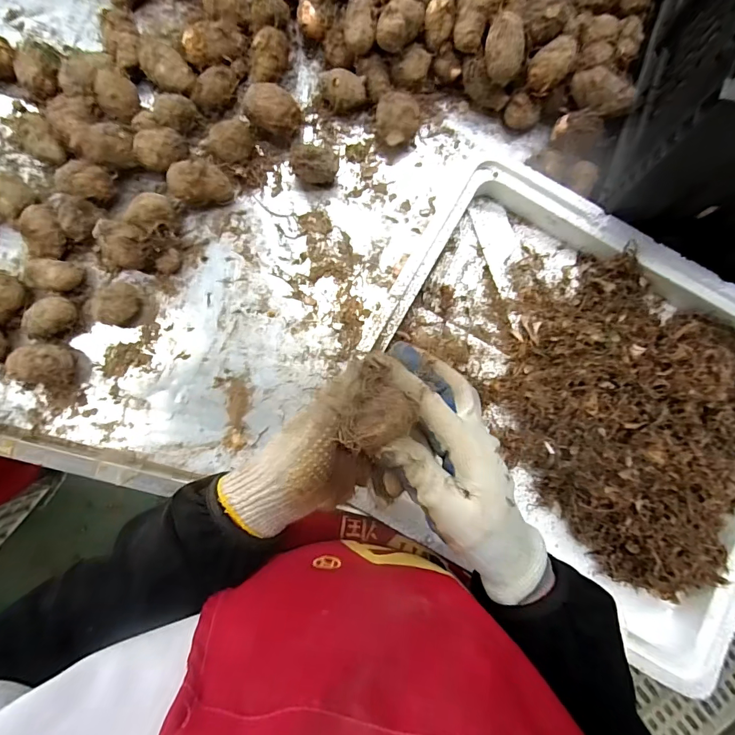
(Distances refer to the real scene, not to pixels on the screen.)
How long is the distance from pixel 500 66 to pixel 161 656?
0.551m

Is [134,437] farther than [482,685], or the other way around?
[134,437]

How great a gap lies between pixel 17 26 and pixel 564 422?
2.390 ft

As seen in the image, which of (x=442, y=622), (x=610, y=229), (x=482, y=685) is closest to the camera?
(x=482, y=685)

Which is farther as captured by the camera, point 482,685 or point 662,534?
point 662,534

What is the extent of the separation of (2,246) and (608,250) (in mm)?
651

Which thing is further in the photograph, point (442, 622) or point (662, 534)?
point (662, 534)

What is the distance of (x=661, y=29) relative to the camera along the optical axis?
45.2cm

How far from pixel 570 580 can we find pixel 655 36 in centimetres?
55.7

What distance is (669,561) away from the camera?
0.380m

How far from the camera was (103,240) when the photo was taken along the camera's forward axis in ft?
1.391

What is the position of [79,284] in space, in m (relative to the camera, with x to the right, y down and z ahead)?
(-0.308, -0.089, 0.453)

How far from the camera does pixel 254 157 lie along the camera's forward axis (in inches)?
18.71

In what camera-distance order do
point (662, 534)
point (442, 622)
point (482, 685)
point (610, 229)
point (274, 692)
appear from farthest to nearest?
point (610, 229) > point (662, 534) > point (442, 622) > point (482, 685) > point (274, 692)

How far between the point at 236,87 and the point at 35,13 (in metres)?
0.250

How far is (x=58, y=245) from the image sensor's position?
1.444 ft

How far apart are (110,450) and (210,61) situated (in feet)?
1.393

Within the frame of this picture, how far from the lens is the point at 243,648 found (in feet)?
0.656

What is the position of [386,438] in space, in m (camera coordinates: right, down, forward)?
(0.011, 0.043, 0.254)

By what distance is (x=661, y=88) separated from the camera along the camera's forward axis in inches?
16.93

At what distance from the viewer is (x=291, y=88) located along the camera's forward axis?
1.595 feet

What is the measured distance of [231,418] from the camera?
45.7 cm

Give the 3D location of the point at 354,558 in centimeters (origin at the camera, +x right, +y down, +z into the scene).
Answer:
(-0.9, 13.5, 29.8)
